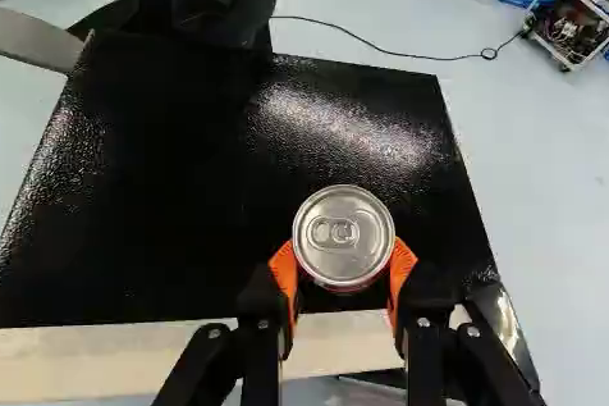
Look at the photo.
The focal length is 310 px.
the can at [344, 226] - width - 6 cm
